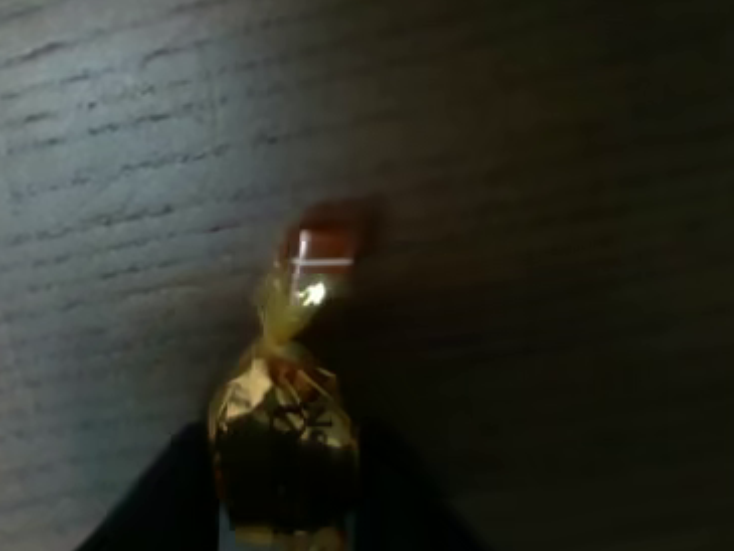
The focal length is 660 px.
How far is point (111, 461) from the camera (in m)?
0.099
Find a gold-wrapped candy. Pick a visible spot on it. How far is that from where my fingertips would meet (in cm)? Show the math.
Where the fingertips would meet: at (298, 426), depth ~ 9.9 cm
Gold-wrapped candy: at (284, 437), depth ~ 8.3 cm
Ahead = object depth - fingertip depth = 8.3 - 9.9 = -1.6 cm
Right of the fingertips ~ -0.2 cm
Down from the fingertips ~ -0.4 cm
Distance = sqrt(ahead**2 + right**2 + down**2) = sqrt((-1.6)**2 + (-0.2)**2 + (-0.4)**2) = 1.7 cm
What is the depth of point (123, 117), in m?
0.086
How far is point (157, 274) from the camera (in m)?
0.091
